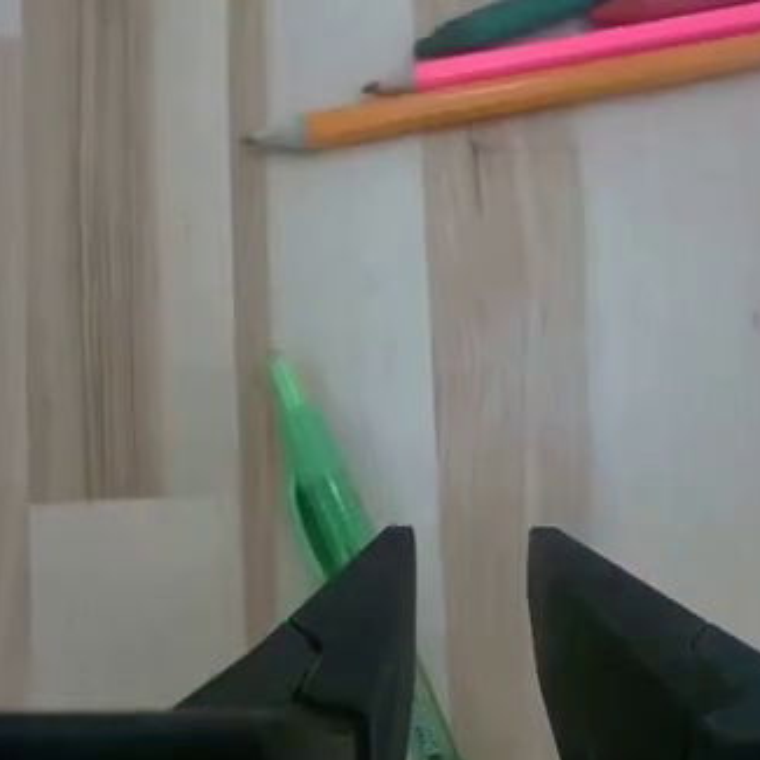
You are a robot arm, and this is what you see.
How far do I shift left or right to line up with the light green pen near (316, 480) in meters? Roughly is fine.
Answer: left by 0.03 metres
